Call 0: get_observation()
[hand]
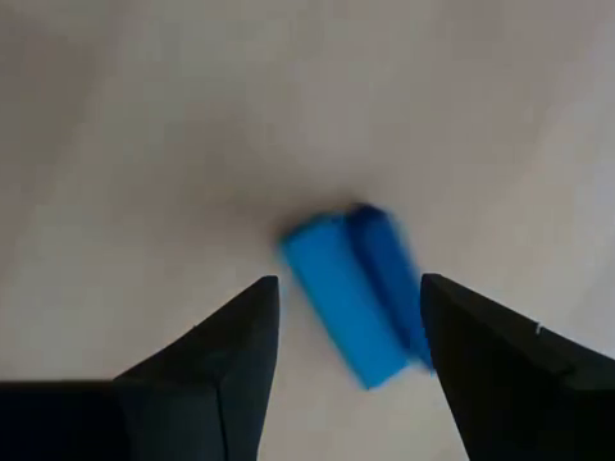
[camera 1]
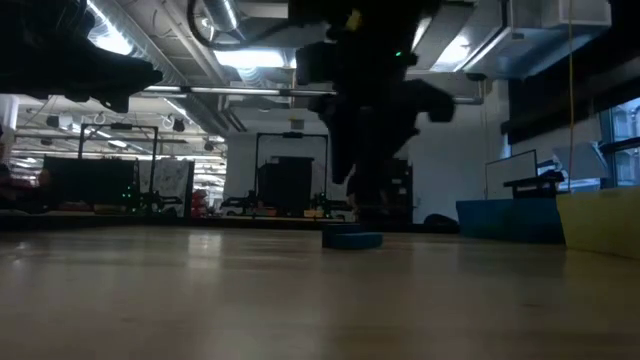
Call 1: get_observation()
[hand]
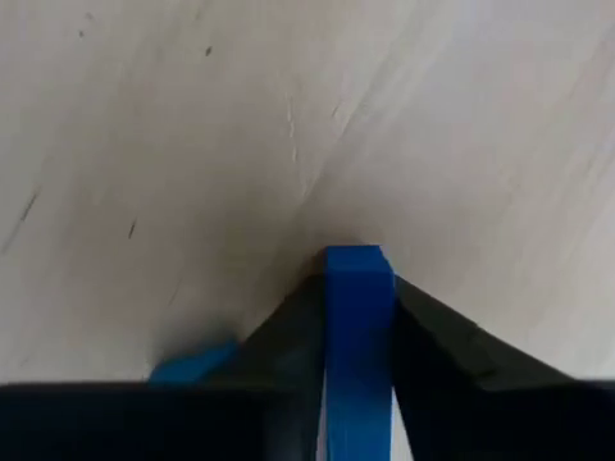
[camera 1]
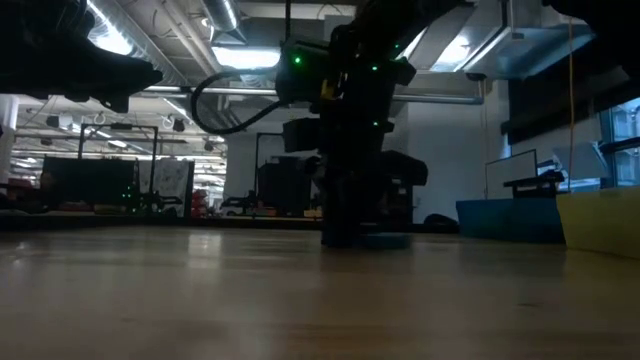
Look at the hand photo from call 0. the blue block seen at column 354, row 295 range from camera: 162mm.
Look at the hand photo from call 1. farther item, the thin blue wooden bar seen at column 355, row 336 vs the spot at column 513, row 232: The spot at column 513, row 232.
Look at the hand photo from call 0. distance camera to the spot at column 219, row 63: 149mm.
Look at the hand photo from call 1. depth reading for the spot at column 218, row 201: 103mm.
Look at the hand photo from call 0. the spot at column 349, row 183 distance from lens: 170mm.
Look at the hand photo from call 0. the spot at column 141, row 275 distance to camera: 159mm.
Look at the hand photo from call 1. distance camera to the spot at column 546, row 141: 108mm.
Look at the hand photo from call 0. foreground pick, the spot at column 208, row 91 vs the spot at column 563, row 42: The spot at column 208, row 91.
